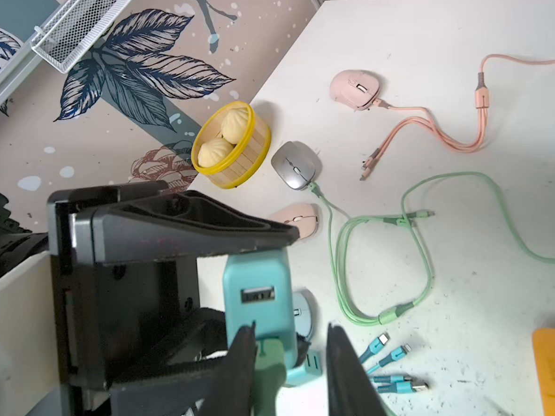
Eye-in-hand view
> By how much should the gripper move forward to bring its tips level with the green lead (cm)?
34.0
> The green lead sits on which side of the fingers, left or right?
right
> Distance, please: fingertips to the grey mouse. I need it in cm.
44.7
